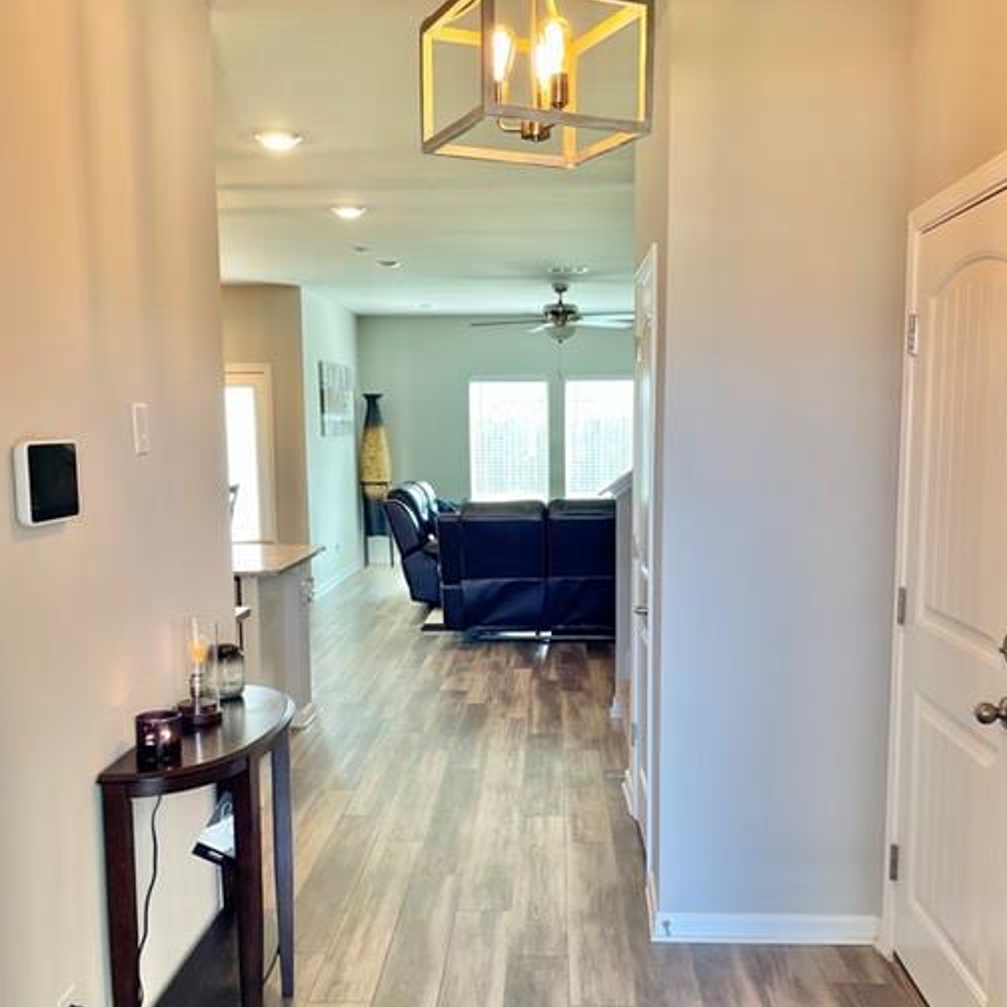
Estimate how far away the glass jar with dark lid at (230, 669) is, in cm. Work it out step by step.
Edges: (228, 642), (233, 702)
True span ≈ 15.4 cm
Apparent span = √((233 − 228)² + (702 − 642)²) = 60 px
Focal length ≈ 990 px
Distance = focal length × true span ÷ apparent span = 990 × 15.4 ÷ 60 = 254.1 cm
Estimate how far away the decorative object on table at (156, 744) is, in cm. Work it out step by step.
Edges: (158, 710), (158, 771)
True span ≈ 13.0 cm
Apparent span = 771 − 710 = 61 px
Distance = focal length × true span ÷ apparent span = 990 × 13.0 ÷ 61 = 211.0 cm
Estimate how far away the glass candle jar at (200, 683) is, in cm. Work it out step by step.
Edges: (192, 622), (202, 729)
True span ≈ 26.1 cm
Apparent span = √((202 − 192)² + (729 − 622)²) = 107 px
Distance = focal length × true span ÷ apparent span = 990 × 26.1 ÷ 107 = 241.5 cm
